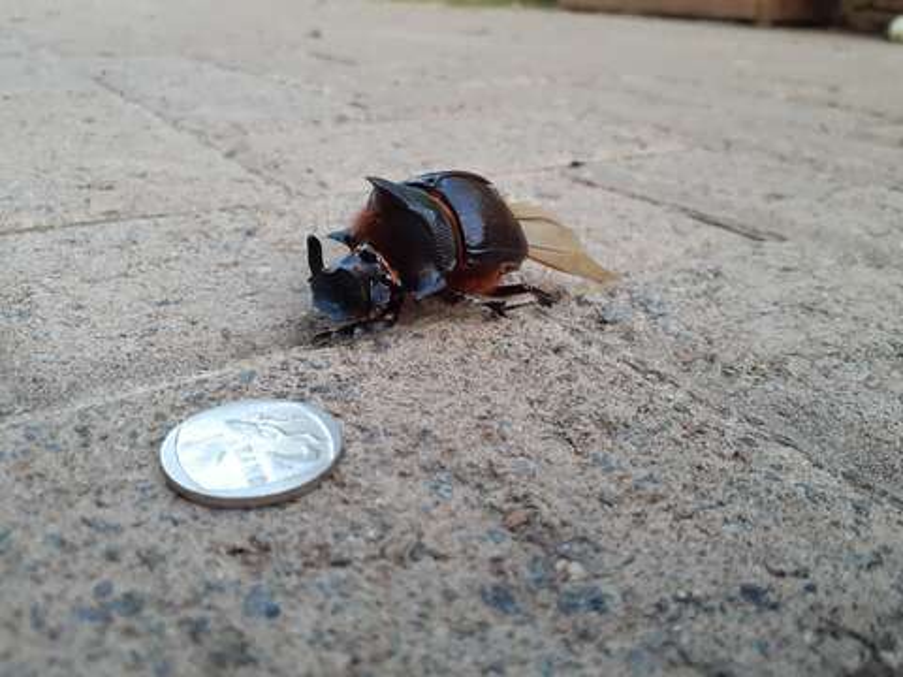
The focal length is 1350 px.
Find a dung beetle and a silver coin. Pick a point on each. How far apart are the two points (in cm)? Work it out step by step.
Dung beetle: at (439, 247), depth ≈ 18.9 cm
Silver coin: at (251, 452), depth ≈ 16.3 cm
Difference in the image plane ≈ 3.5 cm
Depth difference = 18.9 - 16.3 = 2.6 cm
Total distance = sqrt(difference in the image plane^2 + depth difference^2) = sqrt(3.5^2 + 2.6^2) = 4.4 cm
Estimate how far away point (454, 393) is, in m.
0.18
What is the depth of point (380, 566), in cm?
15.1
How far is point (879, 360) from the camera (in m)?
0.19
